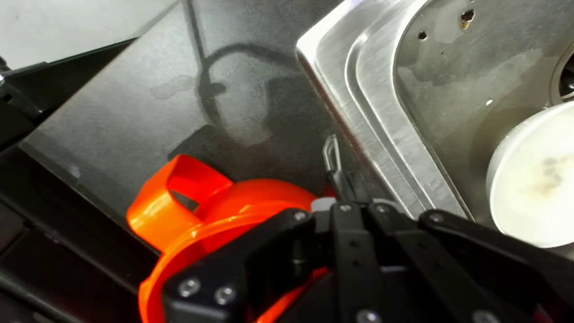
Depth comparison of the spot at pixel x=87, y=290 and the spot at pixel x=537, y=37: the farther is the spot at pixel x=537, y=37.
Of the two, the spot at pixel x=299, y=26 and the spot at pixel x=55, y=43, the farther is the spot at pixel x=55, y=43.
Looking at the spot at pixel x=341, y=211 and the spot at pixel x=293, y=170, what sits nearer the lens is the spot at pixel x=341, y=211.
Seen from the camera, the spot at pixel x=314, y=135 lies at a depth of 239 millimetres.
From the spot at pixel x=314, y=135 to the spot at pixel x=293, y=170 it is 32 millimetres.
